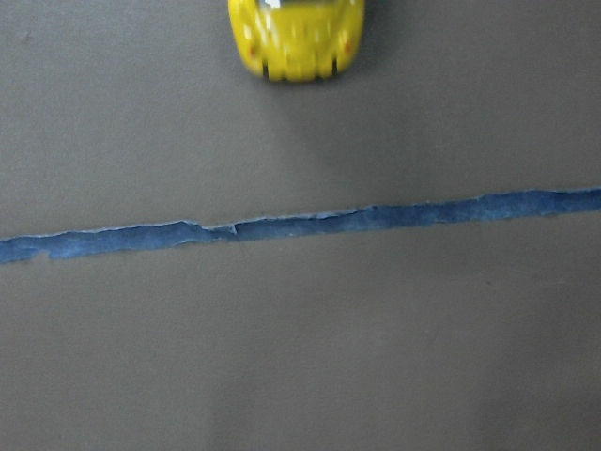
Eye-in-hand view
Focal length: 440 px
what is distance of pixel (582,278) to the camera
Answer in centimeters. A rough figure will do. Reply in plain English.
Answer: From the viewpoint of this photo, pixel (582,278) is 16 centimeters away.
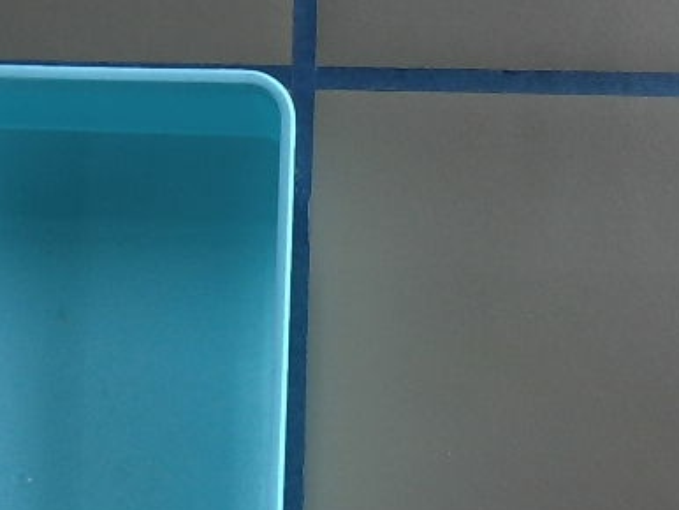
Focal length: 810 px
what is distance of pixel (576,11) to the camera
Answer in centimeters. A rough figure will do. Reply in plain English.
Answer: From the viewpoint of this photo, pixel (576,11) is 35 centimeters away.
